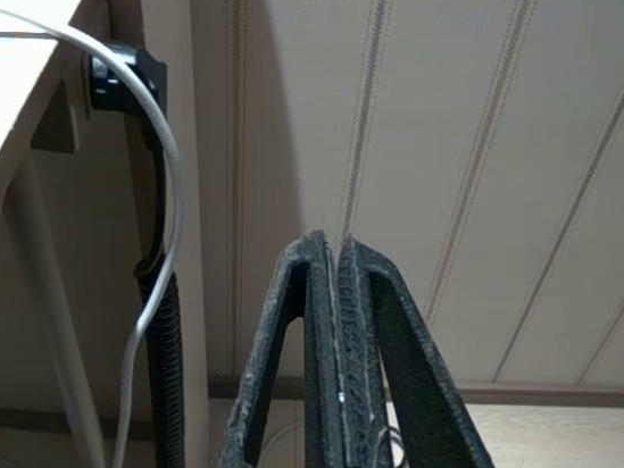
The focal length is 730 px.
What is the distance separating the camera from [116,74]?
0.365m

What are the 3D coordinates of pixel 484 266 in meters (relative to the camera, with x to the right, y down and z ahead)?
(0.209, 0.040, 0.903)

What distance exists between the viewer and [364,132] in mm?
754

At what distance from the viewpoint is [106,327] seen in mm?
847

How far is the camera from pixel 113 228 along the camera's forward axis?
73.5 cm

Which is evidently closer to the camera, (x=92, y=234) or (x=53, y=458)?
(x=92, y=234)

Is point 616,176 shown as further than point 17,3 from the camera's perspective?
Yes

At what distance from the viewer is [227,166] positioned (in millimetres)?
776

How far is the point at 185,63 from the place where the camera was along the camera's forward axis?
59.1 centimetres

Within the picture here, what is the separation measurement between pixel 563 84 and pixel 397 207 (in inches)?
8.28

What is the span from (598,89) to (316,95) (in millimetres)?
269

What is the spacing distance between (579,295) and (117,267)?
57.2 cm

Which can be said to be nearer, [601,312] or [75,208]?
[75,208]

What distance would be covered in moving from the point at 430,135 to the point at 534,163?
0.393ft

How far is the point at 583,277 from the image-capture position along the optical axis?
0.924 meters

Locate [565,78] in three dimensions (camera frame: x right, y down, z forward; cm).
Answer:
(23.8, -14.5, 71.7)

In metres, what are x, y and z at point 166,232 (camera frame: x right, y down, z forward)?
(-0.085, -0.001, 0.430)

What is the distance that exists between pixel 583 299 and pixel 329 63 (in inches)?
19.07

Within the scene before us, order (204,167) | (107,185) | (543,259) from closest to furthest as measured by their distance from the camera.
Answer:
(107,185) < (204,167) < (543,259)

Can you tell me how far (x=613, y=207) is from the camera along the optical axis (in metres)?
0.839

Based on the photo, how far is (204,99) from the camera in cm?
71.5

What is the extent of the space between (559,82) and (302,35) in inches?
9.83

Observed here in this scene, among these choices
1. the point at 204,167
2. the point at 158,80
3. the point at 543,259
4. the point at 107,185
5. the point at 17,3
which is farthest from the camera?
the point at 543,259
